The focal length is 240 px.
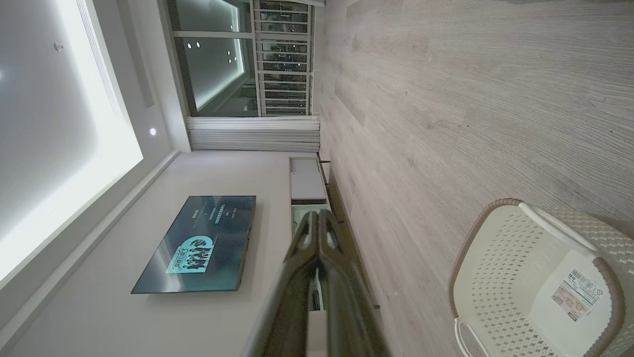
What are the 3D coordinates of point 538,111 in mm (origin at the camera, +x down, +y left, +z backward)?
(-133, -441, -479)

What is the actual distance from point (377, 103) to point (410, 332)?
45.35 inches

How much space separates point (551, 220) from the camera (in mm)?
328

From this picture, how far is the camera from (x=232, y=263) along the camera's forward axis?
1685 mm

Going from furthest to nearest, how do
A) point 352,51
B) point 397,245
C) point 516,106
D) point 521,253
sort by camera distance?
point 352,51, point 397,245, point 516,106, point 521,253

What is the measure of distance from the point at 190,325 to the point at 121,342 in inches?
13.51

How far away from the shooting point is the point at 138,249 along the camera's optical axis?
190.1 cm

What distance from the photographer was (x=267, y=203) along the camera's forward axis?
2523 mm

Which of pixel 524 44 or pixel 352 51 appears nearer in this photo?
pixel 524 44

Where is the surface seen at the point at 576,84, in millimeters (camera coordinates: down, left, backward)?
(-162, -447, -404)

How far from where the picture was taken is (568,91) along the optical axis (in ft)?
1.371

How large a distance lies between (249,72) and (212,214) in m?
2.938

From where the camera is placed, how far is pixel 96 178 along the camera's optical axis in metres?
2.619

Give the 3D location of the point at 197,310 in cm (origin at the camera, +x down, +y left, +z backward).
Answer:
(77.4, 69.8, -144.2)

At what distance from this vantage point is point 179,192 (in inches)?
107.46

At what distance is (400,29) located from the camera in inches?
42.33

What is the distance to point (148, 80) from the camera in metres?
3.605

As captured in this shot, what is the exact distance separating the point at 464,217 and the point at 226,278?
1422 millimetres

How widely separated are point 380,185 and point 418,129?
1.635 feet

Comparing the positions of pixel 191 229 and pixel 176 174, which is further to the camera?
pixel 176 174

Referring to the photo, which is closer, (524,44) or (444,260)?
(524,44)

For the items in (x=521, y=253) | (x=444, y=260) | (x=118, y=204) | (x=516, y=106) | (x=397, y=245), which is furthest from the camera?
(x=118, y=204)

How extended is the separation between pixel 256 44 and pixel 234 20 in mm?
548
